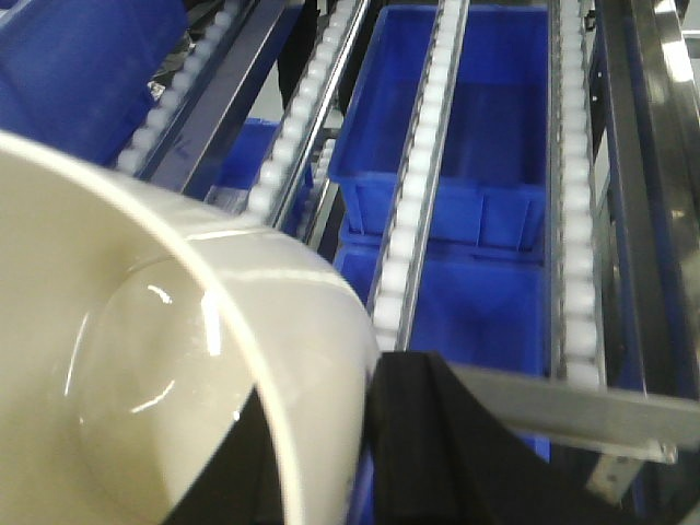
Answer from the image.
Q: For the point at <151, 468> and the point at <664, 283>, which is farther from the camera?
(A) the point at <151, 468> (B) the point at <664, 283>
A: B
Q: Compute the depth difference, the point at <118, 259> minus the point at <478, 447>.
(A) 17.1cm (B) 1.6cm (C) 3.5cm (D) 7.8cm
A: D
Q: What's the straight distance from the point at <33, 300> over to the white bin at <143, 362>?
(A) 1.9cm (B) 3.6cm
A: B
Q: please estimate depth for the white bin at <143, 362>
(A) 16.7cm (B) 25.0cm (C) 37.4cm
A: A
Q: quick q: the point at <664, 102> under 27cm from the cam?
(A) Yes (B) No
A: B
